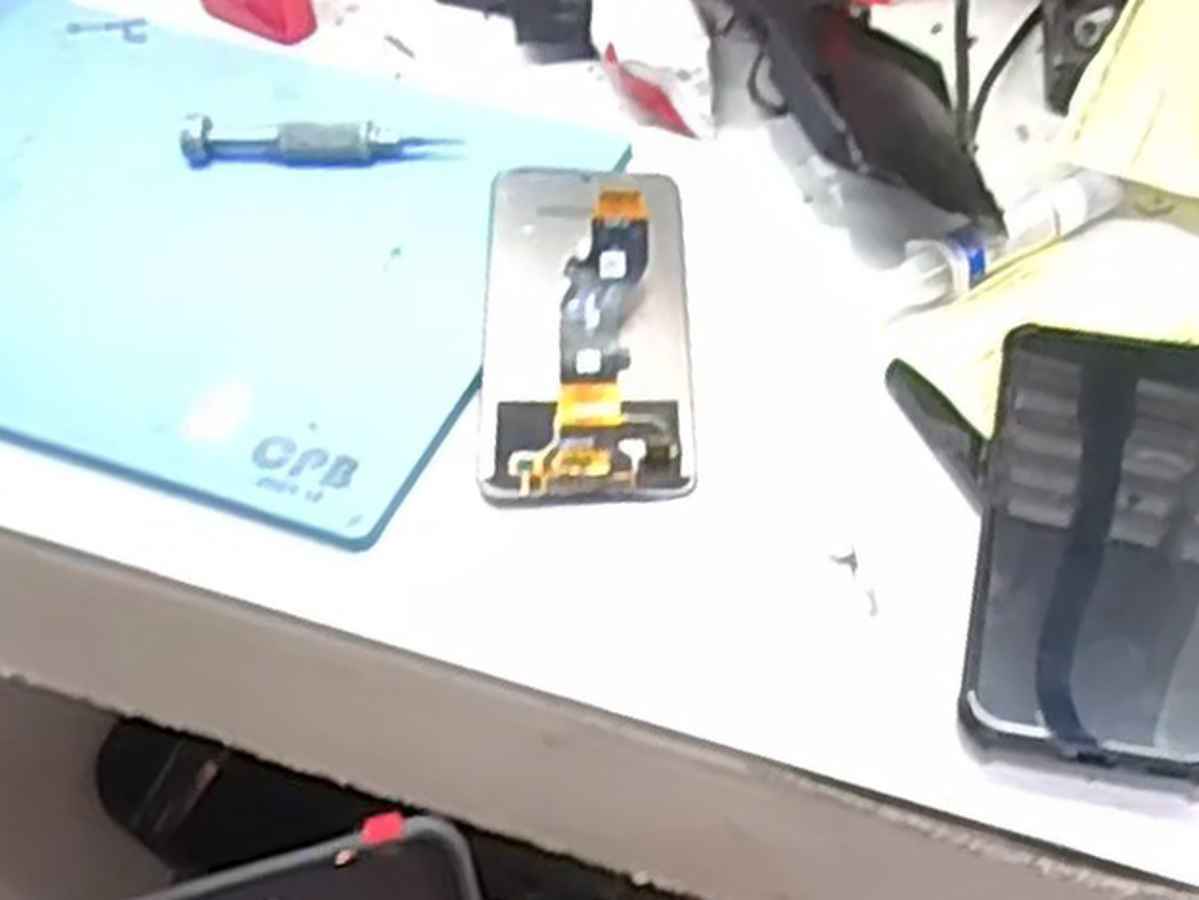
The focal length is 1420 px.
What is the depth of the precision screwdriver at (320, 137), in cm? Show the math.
Opposite edges: (178, 139), (461, 141)
Real size across the view ≈ 11.2 cm
Apparent size = √((461 - 178)² + (141 - 139)²) = 283 px
Depth = focal length × real size / apparent size = 1420 × 11.2 / 283 = 56.2 cm
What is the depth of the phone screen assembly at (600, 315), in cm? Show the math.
Opposite edges: (587, 171), (587, 502)
Real size across the view ≈ 11.7 cm
Apparent size = 502 - 171 = 331 px
Depth = focal length × real size / apparent size = 1420 × 11.7 / 331 = 50.2 cm
